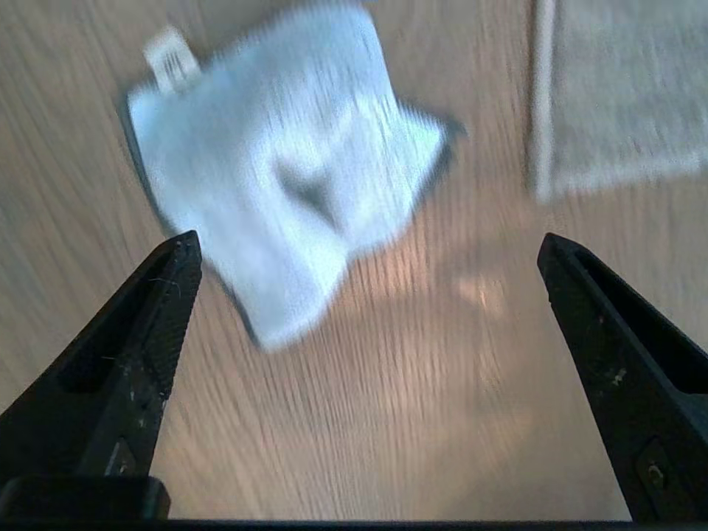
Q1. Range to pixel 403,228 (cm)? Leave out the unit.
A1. 27.8

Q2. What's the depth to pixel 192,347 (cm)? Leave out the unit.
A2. 29.6

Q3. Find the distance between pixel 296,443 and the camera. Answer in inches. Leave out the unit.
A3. 13.9

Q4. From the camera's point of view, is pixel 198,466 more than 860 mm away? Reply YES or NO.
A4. NO.

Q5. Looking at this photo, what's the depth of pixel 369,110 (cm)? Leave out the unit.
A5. 19.9

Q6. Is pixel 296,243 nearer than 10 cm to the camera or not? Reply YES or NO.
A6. NO.

